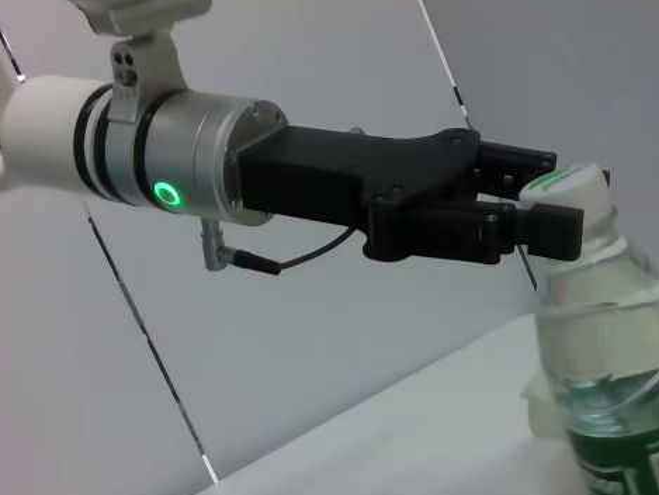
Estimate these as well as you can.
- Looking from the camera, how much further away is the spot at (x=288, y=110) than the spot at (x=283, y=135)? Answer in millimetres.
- My estimate is 495 millimeters.
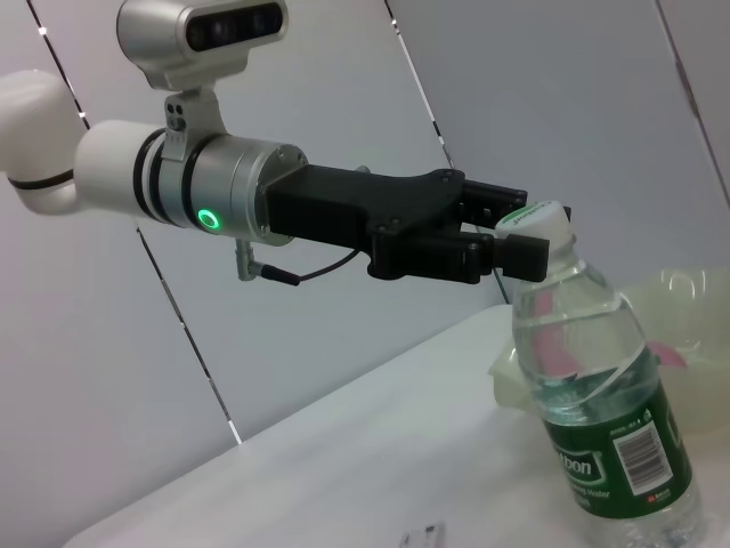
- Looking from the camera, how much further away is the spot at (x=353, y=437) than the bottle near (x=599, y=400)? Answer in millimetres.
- My estimate is 360 millimeters.
